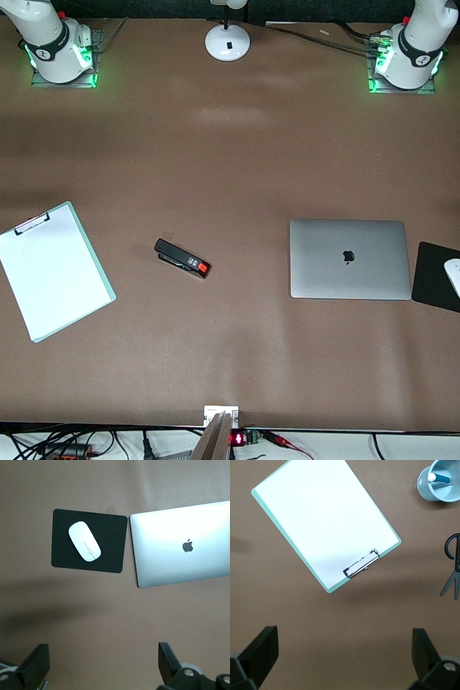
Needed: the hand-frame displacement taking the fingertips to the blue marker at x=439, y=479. right 16.6 cm / up 16.6 cm / forward 30.6 cm
